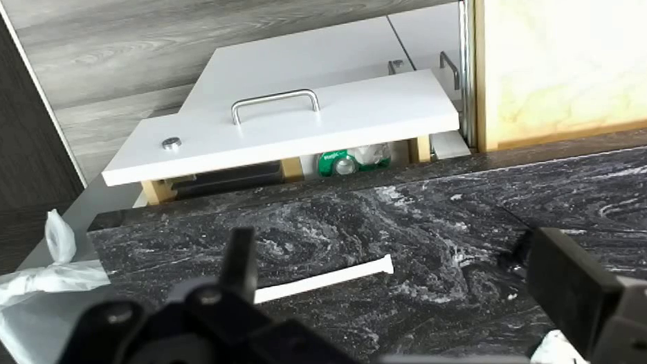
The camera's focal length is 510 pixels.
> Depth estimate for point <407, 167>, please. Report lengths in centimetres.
58.3 cm
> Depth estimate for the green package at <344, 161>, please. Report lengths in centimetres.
66.4 cm
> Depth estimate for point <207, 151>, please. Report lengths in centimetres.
60.8 cm
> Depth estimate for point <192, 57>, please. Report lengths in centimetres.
144.1 cm
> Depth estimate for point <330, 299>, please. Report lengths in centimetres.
63.2 cm
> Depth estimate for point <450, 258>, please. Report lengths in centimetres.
60.2 cm
